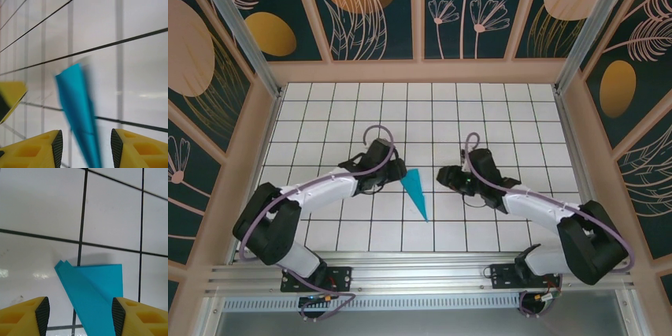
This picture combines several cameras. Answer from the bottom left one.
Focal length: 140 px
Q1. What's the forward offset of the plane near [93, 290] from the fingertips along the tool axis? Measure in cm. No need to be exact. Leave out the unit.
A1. 6

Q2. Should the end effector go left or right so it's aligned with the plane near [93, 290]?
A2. right

